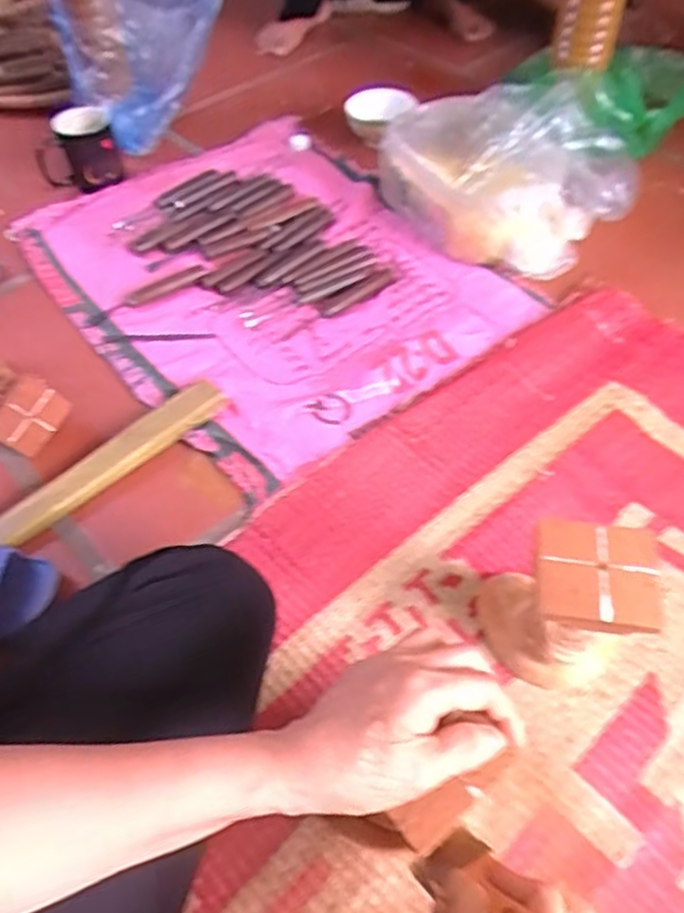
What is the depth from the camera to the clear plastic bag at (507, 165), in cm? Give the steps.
Edges: (379, 178), (639, 178)
True span across the line of sight: about 34.3 cm
Span in pixels = 639 - 379 = 260 px
Focal length: about 680 px
Distance from the camera = focal length * true span / span in pixels = 680 * 34.3 / 260 = 89.7 cm
